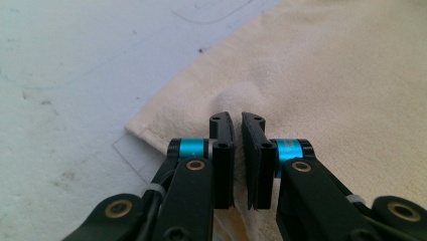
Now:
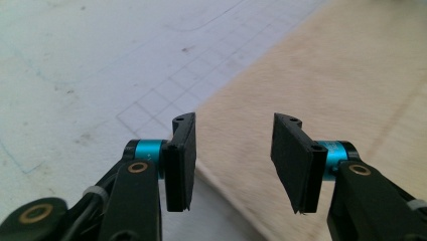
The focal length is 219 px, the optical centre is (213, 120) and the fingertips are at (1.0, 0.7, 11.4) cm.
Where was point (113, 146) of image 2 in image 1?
[108, 192]
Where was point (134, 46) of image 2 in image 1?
[134, 41]
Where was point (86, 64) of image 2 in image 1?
[68, 62]
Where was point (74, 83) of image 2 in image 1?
[51, 90]
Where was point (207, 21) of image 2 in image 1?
[227, 12]
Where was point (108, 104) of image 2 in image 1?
[100, 127]
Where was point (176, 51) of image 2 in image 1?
[189, 52]
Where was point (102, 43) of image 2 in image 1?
[91, 33]
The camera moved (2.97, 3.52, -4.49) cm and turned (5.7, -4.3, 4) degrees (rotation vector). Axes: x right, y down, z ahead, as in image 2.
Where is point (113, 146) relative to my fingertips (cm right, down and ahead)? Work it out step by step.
Same point in image 1: (108, 192)
Lens distortion: small
Without the rotation = (108, 192) rotated by (-5.7, 4.3, -4) degrees = (130, 221)
Parallax in y = 221 − 146 = 75 px
Pixels from centre = 221 − 120 = 101 px
Depth = (focal length × move down − pixels from centre × move ahead) / parallax = (219 × 3.52 − 101 × (-4.49)) / 75 = (770.88 − (-453.49)) / 75 = 1224.37 / 75 = 16.3 cm
Right of the camera = (x − centre x) × depth / focal length = (113 − 213) × 16.3 / 219 = -7.4 cm
Down from the camera = (y − centre y) × depth / focal length = (146 − 120) × 16.3 / 219 = 1.9 cm
Offset = (right, down, depth) − fingertips = (-7.4, 1.9, 16.3) − (1.0, 0.7, 11.4) = (-8.4, 1.2, 4.9) cm
Between the fingers? no
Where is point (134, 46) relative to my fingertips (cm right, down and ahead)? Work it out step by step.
Same point in image 1: (134, 41)
Lens distortion: small
Without the rotation = (134, 41) rotated by (-5.7, 4.3, -4) degrees = (150, 71)
Parallax in y = 71 − 46 = 25 px
Pixels from centre = 71 − 120 = -49 px
Depth = (focal length × move down − pixels from centre × move ahead) / parallax = (219 × 3.52 − (-49) × (-4.49)) / 25 = (770.88 − 220.01) / 25 = 550.87 / 25 = 22.0 cm
Right of the camera = (x − centre x) × depth / focal length = (134 − 213) × 22.0 / 219 = -7.9 cm
Down from the camera = (y − centre y) × depth / focal length = (46 − 120) × 22.0 / 219 = -7.4 cm
Offset = (right, down, depth) − fingertips = (-7.9, -7.4, 22.0) − (1.0, 0.7, 11.4) = (-8.9, -8.1, 10.6) cm
Between the fingers? no
